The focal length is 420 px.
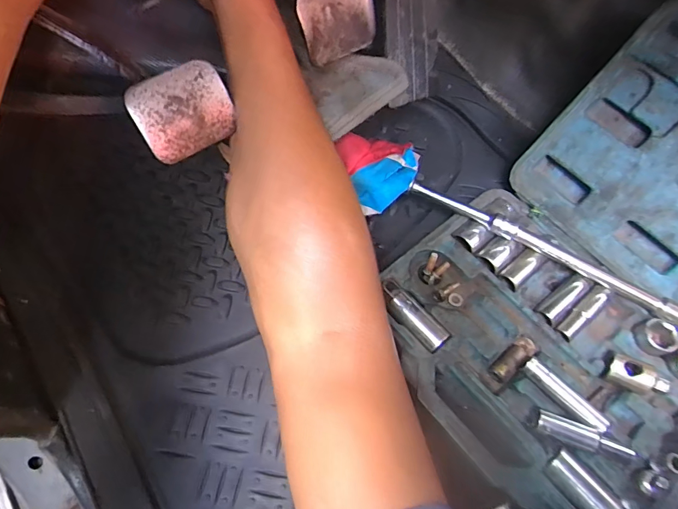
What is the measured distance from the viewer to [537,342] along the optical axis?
13.02 inches

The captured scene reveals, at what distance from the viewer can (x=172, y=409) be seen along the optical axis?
32.2 cm

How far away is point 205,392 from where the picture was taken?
332mm

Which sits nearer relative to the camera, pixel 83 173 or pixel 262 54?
pixel 262 54

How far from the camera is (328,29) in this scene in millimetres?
290

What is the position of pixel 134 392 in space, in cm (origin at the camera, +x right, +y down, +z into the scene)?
(-15.7, 10.5, 32.3)

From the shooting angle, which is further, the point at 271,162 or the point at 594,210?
the point at 594,210

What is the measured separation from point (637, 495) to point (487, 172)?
0.953 ft

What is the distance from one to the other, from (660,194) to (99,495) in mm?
463

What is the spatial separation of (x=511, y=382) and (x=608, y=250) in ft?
0.480

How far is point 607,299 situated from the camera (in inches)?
13.41

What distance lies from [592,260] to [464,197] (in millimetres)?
122

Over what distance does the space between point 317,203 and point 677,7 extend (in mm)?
300

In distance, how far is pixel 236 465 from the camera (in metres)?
0.308

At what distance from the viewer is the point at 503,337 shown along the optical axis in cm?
32.5

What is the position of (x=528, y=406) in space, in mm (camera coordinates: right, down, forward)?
(138, 110, 307)

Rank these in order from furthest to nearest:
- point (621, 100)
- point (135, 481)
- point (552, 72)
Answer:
point (552, 72), point (621, 100), point (135, 481)

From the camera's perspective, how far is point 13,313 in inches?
12.33

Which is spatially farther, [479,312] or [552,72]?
[552,72]

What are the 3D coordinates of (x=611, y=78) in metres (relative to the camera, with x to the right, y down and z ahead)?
(0.217, -0.140, 0.337)

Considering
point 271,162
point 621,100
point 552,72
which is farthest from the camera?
point 552,72

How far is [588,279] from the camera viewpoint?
354mm

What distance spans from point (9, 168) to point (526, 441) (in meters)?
0.433
